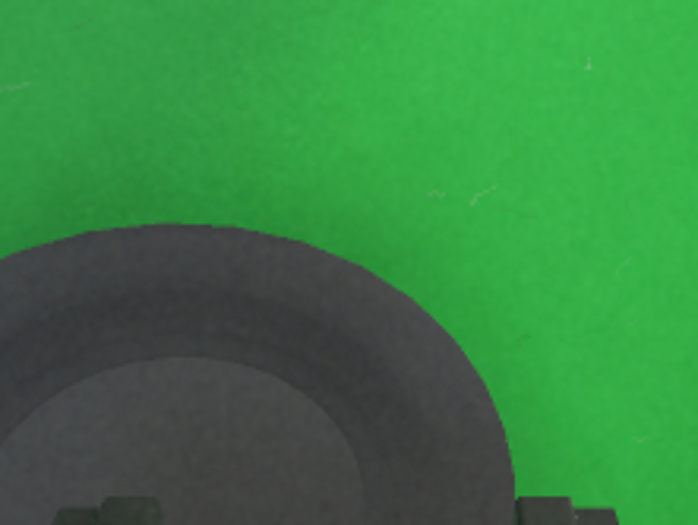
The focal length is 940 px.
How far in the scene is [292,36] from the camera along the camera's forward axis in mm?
218

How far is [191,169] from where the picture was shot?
0.223 metres

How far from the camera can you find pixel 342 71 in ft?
0.731

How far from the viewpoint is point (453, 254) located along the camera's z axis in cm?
24.3

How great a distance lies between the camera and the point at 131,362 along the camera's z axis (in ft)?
0.758

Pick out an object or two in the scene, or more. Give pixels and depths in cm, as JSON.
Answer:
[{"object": "plate", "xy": [194, 403], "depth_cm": 23.8}]
